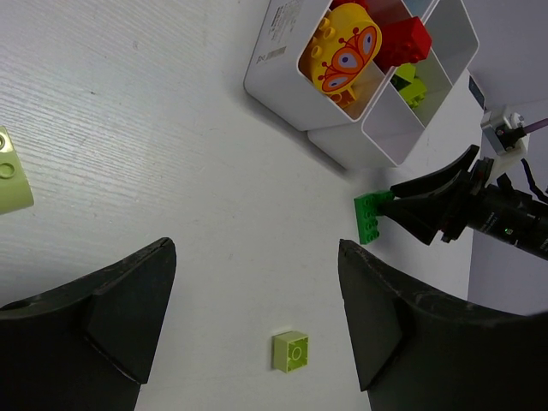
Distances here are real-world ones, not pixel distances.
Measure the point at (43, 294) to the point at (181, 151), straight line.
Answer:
20.7 centimetres
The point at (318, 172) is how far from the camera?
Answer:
39.4 centimetres
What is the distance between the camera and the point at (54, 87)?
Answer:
21.8 centimetres
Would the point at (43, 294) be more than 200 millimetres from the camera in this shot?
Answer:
No
